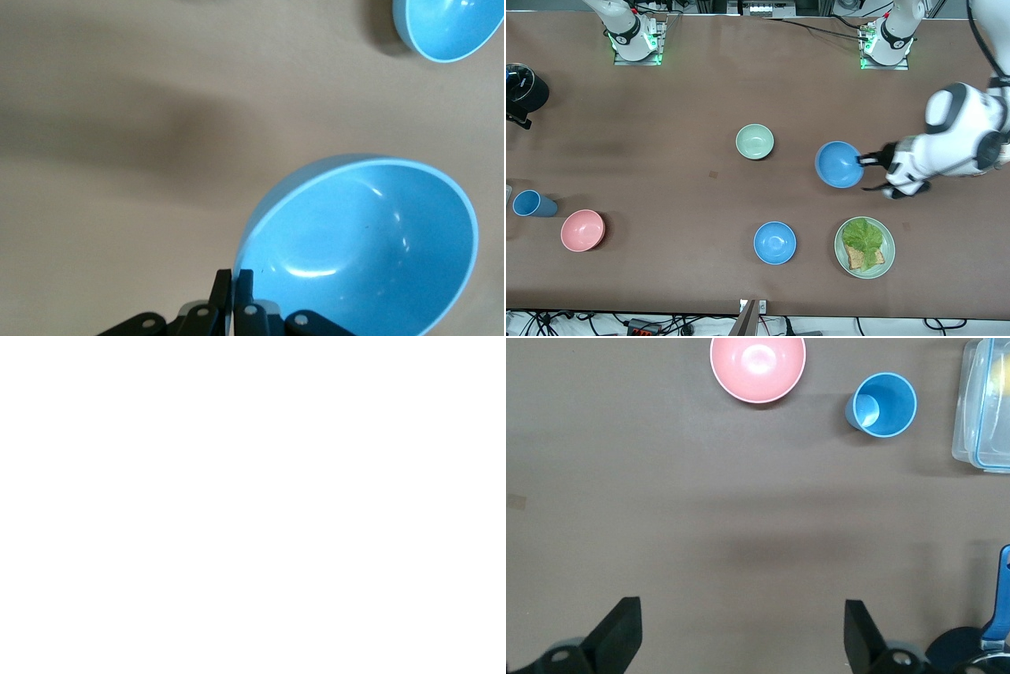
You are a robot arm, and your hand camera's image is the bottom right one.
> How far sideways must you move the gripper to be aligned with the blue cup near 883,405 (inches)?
7.5 inches right
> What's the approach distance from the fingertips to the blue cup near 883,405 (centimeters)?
Roughly 38.2 centimeters
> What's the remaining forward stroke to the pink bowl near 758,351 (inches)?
Roughly 15.2 inches
